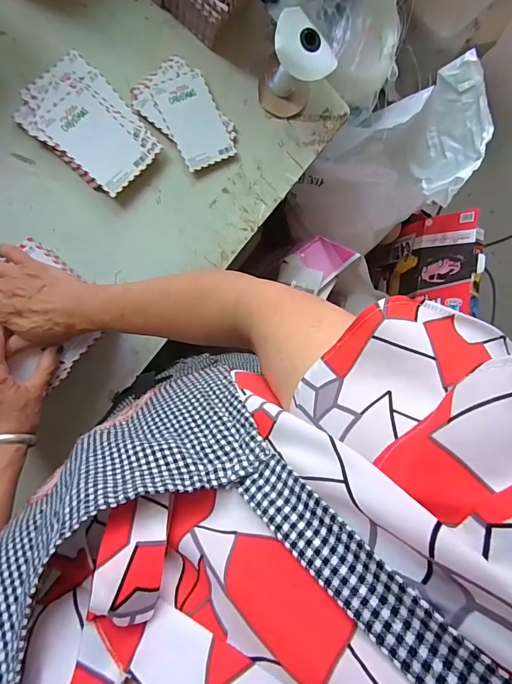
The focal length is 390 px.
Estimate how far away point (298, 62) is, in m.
0.519
